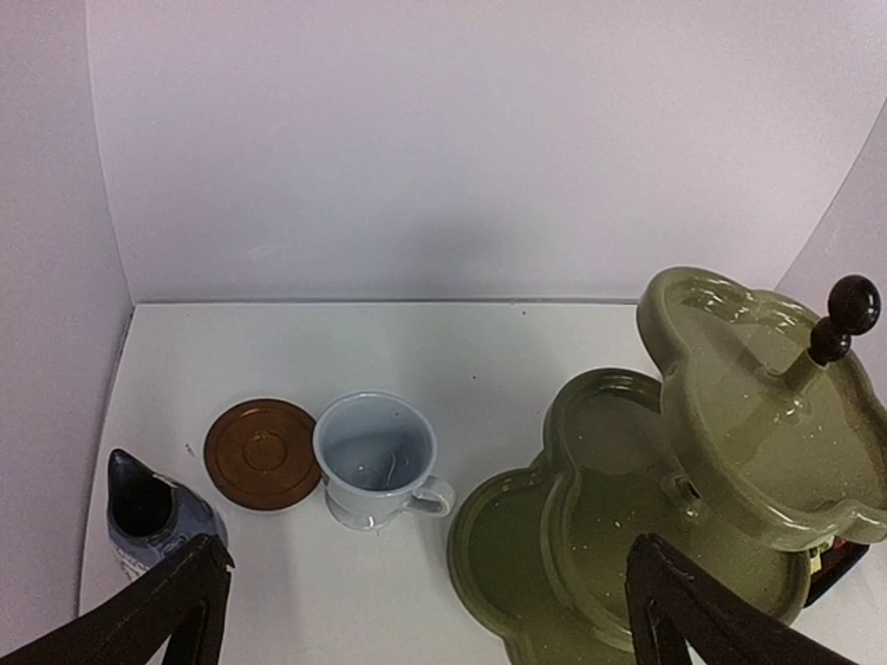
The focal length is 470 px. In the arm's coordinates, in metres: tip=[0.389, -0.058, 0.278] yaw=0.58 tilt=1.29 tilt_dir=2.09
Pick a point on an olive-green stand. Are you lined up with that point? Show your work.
Olive-green stand: at (722, 457)
Where the gripper would land if it went straight down: below the image
Offset right in the image ≈ 0.120 m
Offset up in the image ≈ 0.047 m
Image right, in the arm's axes = (cos(yaw), sin(yaw)) = (cos(0.58), sin(0.58)) = (0.836, 0.548)
Image up, in the arm's axes = (-sin(yaw), cos(yaw)) = (-0.548, 0.836)
Move = offset right · image right + offset up · image up = 0.120 · (0.836, 0.548) + 0.047 · (-0.548, 0.836) = (0.075, 0.105) m
New position = tip + move = (0.389, -0.058) + (0.075, 0.105) = (0.464, 0.047) m
Distance to move = √(0.075² + 0.105²) = 0.129 m
Lined up (within 0.02 m)? 0.129 ≥ 0.02, so no
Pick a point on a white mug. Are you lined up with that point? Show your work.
White mug: at (374, 457)
Where the gripper would land if it went straight down: below the image
Offset right in the image ≈ 0.003 m
Offset up in the image ≈ 0.172 m
Image right, in the arm's axes = (cos(yaw), sin(yaw)) = (cos(0.58), sin(0.58)) = (0.836, 0.548)
Image up, in the arm's axes = (-sin(yaw), cos(yaw)) = (-0.548, 0.836)
Move = offset right · image right + offset up · image up = 0.003 · (0.836, 0.548) + 0.172 · (-0.548, 0.836) = (-0.092, 0.145) m
New position = tip + move = (0.389, -0.058) + (-0.092, 0.145) = (0.297, 0.087) m
Distance to move = √((-0.092)² + 0.145²) = 0.172 m
Lined up (within 0.02 m)? 0.172 ≥ 0.02, so no
